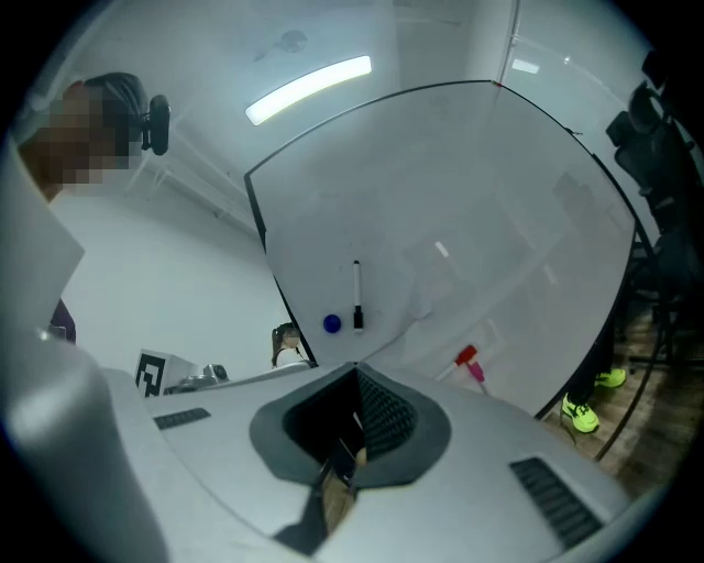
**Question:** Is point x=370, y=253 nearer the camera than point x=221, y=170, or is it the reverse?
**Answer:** Point x=370, y=253

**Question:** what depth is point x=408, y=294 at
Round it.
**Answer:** 10 in

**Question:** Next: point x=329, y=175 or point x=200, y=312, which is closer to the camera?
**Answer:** Point x=329, y=175

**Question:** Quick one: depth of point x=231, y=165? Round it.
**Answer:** 62 in

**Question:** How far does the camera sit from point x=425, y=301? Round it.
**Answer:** 10 in

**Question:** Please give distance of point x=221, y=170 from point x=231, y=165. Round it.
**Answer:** 7 in

